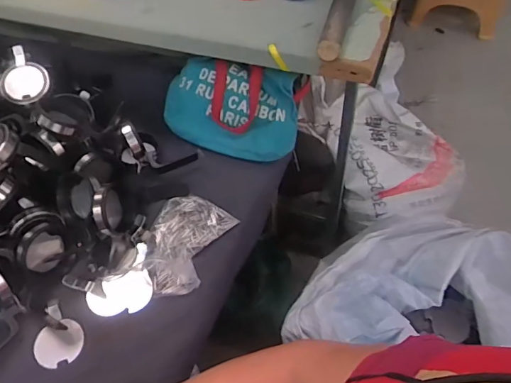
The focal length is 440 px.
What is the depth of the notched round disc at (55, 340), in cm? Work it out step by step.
Edges: (33, 343), (84, 343)
Real span ~ 5.9 cm
Apparent span = 84 - 33 = 51 px
Distance from the camera = focal length * real span / apparent span = 440 * 5.9 / 51 = 50.9 cm
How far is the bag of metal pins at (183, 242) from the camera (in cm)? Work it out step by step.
Edges: (211, 202), (154, 293)
Real span ~ 14.6 cm
Apparent span = sqrt((211 - 154)**2 + (293 - 202)**2) = 107 px
Distance from the camera = focal length * real span / apparent span = 440 * 14.6 / 107 = 60.0 cm
